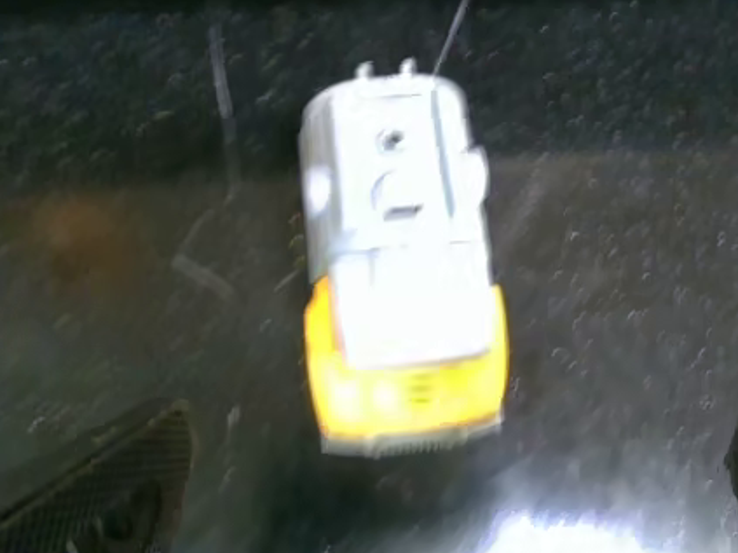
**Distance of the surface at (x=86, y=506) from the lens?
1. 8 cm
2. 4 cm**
1.

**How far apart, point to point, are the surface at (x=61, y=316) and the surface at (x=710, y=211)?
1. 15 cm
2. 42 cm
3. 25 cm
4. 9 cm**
3.

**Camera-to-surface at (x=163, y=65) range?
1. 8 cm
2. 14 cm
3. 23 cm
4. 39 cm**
3.

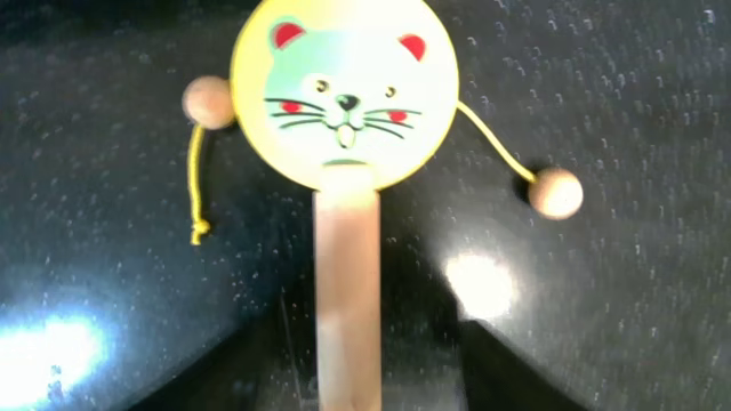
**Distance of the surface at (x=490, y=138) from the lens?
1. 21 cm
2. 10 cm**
2.

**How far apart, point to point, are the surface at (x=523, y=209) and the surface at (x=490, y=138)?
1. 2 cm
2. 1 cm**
1.

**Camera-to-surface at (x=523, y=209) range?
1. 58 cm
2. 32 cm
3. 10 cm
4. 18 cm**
3.

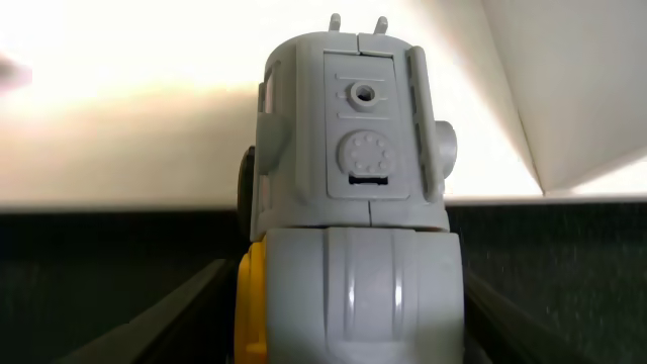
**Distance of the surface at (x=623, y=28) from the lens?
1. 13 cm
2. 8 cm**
1.

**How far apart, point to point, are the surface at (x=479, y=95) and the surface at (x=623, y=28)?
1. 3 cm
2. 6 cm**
2.

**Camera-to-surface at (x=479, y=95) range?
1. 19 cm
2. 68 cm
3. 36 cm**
1.

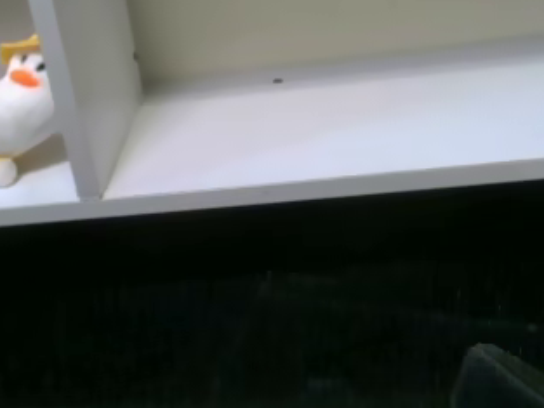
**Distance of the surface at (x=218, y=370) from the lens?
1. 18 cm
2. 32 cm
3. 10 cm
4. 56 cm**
2.

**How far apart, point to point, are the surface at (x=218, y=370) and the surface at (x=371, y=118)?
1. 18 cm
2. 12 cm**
1.

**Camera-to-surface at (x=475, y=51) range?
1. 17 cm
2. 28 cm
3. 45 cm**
3.

